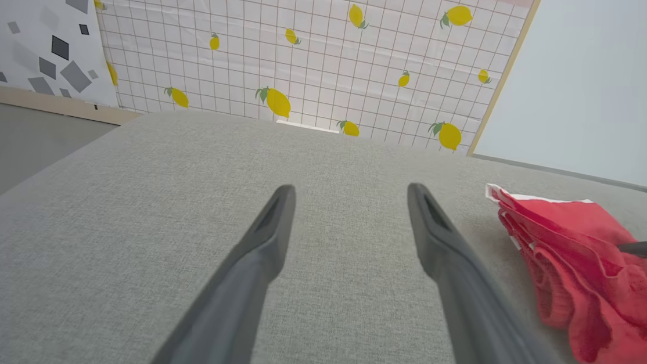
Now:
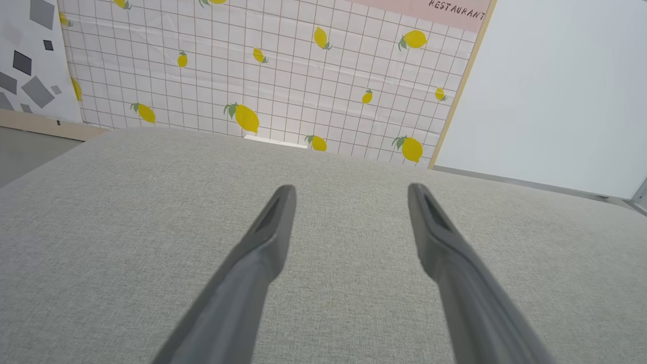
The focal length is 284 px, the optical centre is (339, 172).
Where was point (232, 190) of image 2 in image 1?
[274, 180]
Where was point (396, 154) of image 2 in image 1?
[433, 141]
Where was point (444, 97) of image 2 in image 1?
[488, 80]
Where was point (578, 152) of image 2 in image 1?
[633, 141]
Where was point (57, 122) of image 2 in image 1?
[95, 106]
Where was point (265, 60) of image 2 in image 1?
[298, 41]
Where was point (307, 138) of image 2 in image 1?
[339, 123]
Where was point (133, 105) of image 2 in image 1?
[166, 90]
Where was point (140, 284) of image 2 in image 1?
[182, 284]
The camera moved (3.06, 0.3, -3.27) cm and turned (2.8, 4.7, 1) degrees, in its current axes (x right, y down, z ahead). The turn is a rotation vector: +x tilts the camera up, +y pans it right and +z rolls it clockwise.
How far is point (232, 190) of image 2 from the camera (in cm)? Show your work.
Match in image 1: (274, 180)
Lens distortion: small
Without the rotation = (274, 180) rotated by (-2.8, -4.7, -1) degrees = (249, 196)
Parallax in x = 249 - 232 = 17 px
Pixels from centre = 249 - 339 = -90 px
Depth = (focal length * move right - pixels from centre * move ahead) / parallax = (284 * 3.06 - (-90) * (-3.27)) / 17 = (869.04 - 294.3) / 17 = 574.74 / 17 = 33.8 cm
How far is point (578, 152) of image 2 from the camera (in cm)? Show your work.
Match in image 1: (633, 141)
Lens distortion: too large to triangulate
Estimated depth: about 117.3 cm
